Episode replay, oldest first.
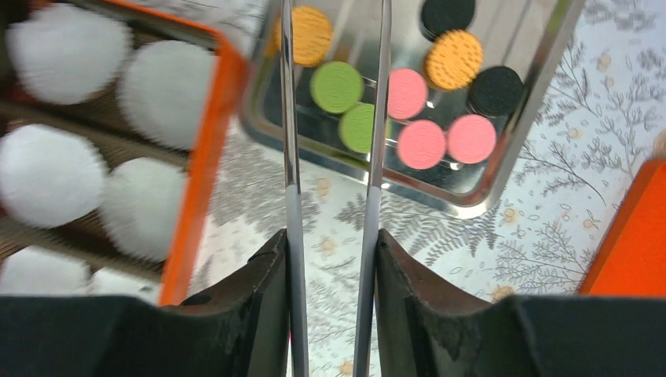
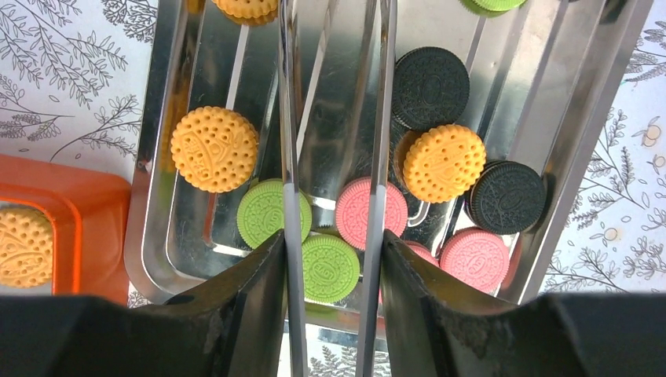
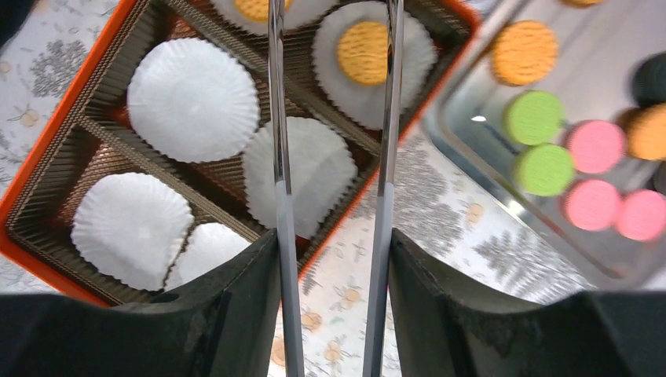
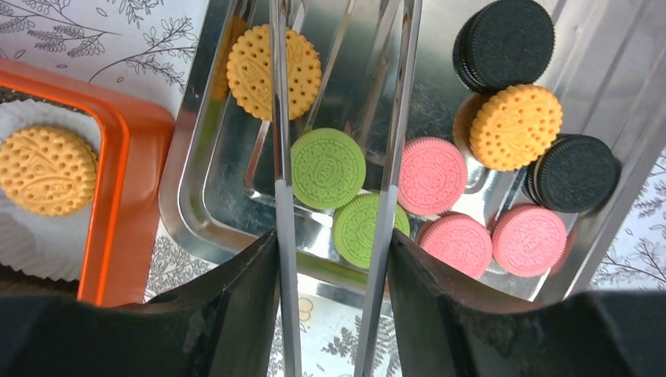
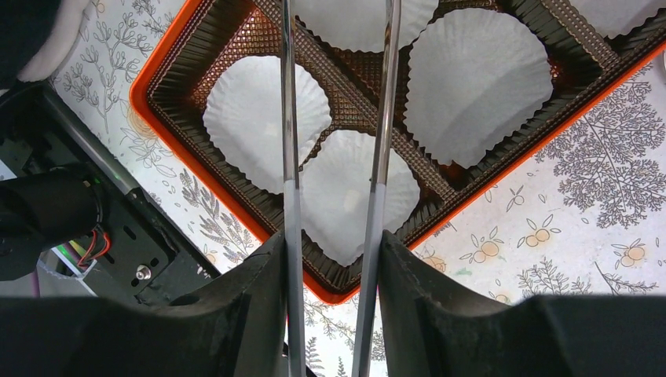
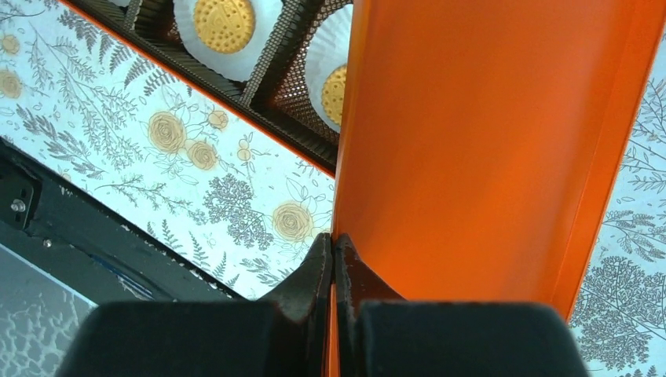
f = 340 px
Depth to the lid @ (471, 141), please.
6.7 in

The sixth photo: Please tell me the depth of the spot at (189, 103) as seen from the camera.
12.2 in

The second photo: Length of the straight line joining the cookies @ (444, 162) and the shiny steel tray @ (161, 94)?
6.5 in

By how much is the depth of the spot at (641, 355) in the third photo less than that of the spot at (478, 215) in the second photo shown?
6.9 in

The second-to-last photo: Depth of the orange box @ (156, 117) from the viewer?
8.9 in

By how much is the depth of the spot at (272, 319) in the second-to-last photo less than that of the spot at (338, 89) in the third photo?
6.8 in

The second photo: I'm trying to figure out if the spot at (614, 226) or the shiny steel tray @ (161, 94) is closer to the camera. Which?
the shiny steel tray @ (161, 94)

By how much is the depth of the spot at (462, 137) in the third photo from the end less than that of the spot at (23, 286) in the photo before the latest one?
6.1 in

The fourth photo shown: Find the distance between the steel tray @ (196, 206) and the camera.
7.8 in

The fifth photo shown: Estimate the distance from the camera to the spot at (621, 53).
6.7 in

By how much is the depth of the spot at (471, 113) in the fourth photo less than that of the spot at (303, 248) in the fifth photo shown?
2.6 in

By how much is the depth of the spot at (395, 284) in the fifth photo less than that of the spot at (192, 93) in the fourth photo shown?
3.4 in

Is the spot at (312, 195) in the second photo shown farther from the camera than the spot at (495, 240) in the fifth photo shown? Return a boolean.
false

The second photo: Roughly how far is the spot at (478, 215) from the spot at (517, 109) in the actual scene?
2.7 in

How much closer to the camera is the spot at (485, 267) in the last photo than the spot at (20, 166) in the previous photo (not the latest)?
4.7 in

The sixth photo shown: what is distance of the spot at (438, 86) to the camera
6.1 in

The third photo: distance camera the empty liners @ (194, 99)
10.6 in

